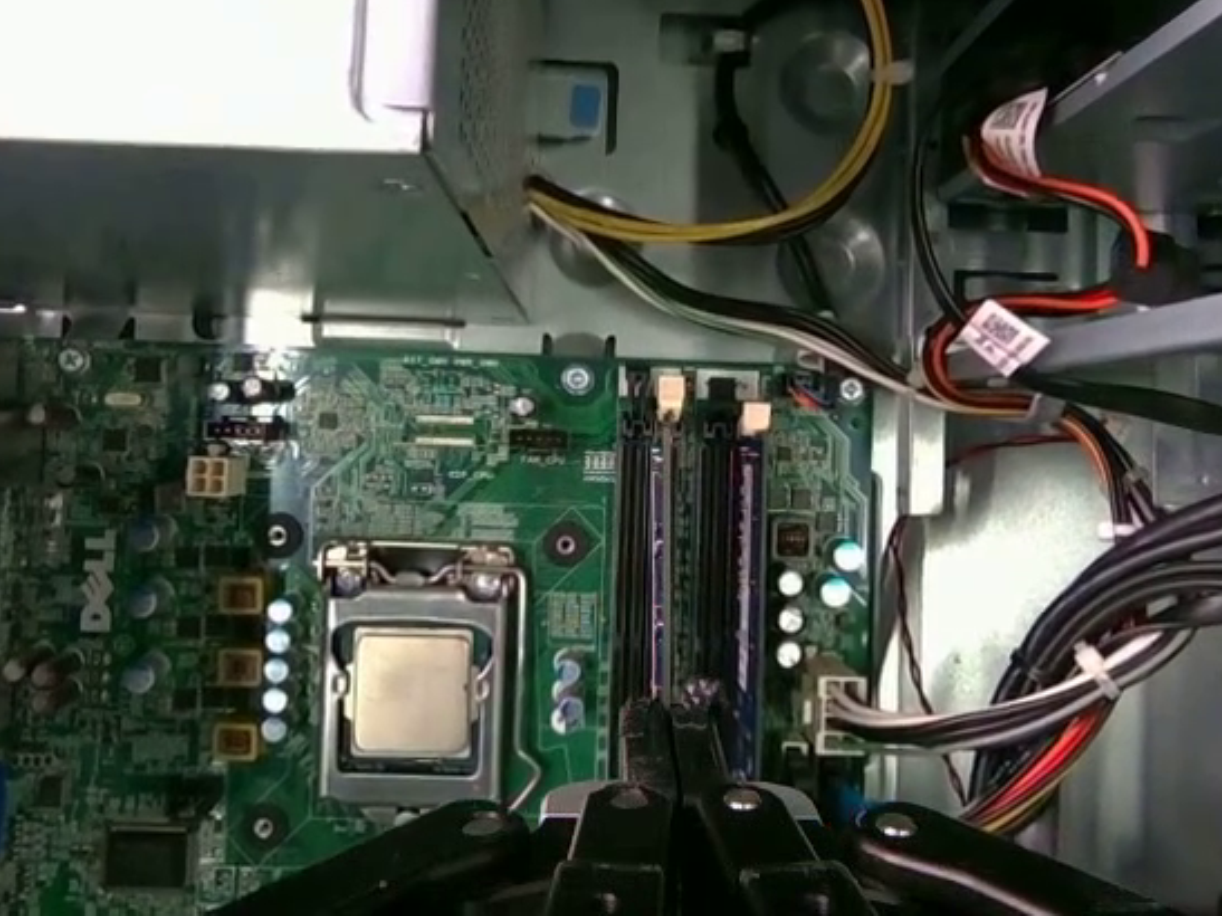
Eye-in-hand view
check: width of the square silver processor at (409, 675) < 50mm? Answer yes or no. Yes
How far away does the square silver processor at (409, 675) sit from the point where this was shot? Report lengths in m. I'd say 0.223m.
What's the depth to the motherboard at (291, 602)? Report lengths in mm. About 227mm.
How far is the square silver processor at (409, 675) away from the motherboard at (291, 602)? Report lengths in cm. Roughly 3.6cm in a straight line.
